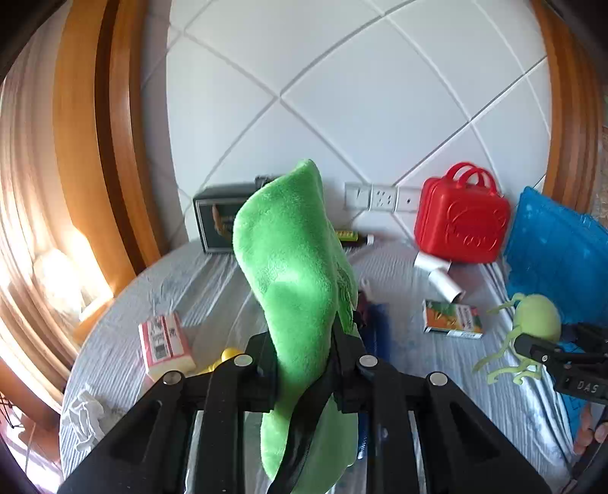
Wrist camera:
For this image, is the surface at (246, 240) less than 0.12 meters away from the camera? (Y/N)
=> Y.
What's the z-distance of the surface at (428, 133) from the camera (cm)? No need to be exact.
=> 55
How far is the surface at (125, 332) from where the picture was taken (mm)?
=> 393
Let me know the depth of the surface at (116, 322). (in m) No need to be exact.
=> 0.41
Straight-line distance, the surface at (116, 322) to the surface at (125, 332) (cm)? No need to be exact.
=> 5
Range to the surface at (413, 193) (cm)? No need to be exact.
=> 65
